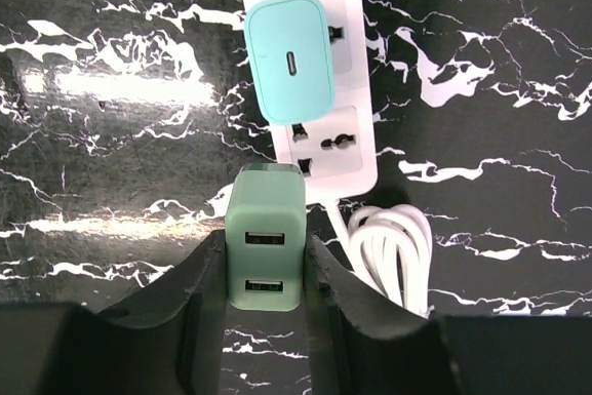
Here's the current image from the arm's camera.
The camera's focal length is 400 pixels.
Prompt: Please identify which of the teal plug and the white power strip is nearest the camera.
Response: the teal plug

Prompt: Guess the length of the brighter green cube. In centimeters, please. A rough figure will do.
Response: 6 centimeters

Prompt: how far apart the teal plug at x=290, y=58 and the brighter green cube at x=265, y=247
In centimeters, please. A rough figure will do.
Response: 6 centimeters

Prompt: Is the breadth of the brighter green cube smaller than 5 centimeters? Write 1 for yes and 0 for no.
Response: 1

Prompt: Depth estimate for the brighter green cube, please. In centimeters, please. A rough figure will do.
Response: 13 centimeters

